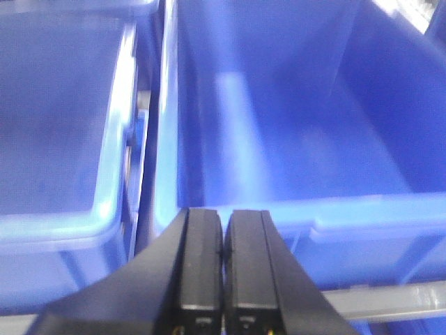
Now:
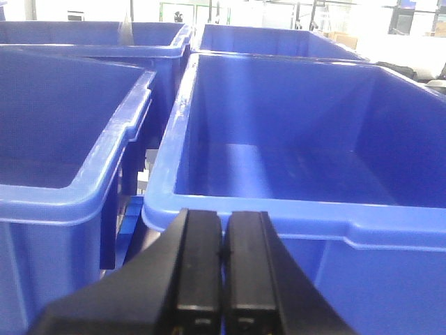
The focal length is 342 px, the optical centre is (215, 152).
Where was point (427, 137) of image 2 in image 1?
[403, 75]
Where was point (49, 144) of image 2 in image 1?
[44, 102]
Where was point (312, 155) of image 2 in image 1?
[297, 82]
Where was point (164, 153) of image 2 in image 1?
[163, 158]
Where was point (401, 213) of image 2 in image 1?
[356, 206]
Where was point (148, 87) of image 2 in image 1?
[132, 54]
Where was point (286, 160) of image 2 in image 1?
[272, 92]
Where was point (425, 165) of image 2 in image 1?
[399, 101]
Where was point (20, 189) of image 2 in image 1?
[55, 217]
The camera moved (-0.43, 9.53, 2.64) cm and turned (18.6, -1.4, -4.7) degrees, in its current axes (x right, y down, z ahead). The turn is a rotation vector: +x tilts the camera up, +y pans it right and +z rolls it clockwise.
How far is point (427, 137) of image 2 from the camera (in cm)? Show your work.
Same point in image 1: (403, 75)
Lens distortion: small
Corrected for the turn = (403, 75) rotated by (-18.6, 1.4, 4.7) degrees = (413, 203)
Parallax in y = 203 − 137 = 66 px
Pixels from centre = 203 − 152 = 51 px
Depth = (focal length × move down − pixels from centre × move ahead) ÷ parallax = (342 × 9.53 − 51 × 2.64) ÷ 66 = (3259.26 − 134.64) ÷ 66 = 3124.62 ÷ 66 = 47.3 cm
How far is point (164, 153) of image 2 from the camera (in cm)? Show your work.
Same point in image 1: (163, 158)
Lens distortion: small
Corrected for the turn = (163, 158) rotated by (-18.6, 1.4, 4.7) degrees = (164, 269)
Parallax in y = 269 − 153 = 116 px
Pixels from centre = 269 − 152 = 117 px
Depth = (focal length × move down − pixels from centre × move ahead) ÷ parallax = (342 × 9.53 − 117 × 2.64) ÷ 116 = (3259.26 − 308.88) ÷ 116 = 2950.38 ÷ 116 = 25.4 cm
